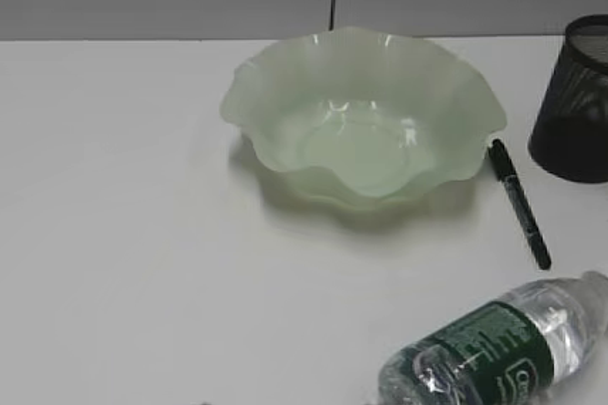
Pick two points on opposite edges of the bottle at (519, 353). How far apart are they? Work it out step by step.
Physical size ≈ 5.5 cm
Endpoints: (485, 304), (543, 388)
Apparent size = √((543 - 485)² + (388 - 304)²) = 102 px
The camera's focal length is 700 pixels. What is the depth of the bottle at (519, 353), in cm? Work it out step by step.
Depth = focal length · physical size / apparent size = 700 · 5.5 / 102 = 37.7 cm
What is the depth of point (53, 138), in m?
0.59
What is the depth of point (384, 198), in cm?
49.8
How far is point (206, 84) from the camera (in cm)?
65.2
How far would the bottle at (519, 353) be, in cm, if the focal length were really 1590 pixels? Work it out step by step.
Depth = focal length · physical size / apparent size = 1590 · 5.5 / 102 = 85.7 cm
